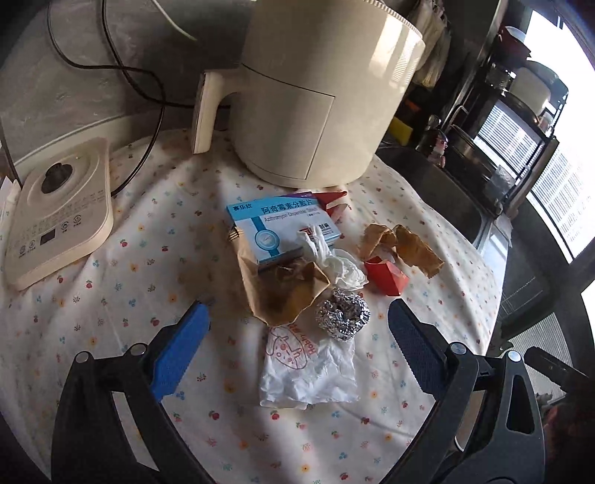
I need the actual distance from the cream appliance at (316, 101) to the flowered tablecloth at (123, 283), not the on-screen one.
about 9.9 in
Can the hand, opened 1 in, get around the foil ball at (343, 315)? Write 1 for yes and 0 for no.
0
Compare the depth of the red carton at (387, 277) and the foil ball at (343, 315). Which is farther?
the red carton
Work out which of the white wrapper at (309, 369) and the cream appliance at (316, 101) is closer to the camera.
the white wrapper
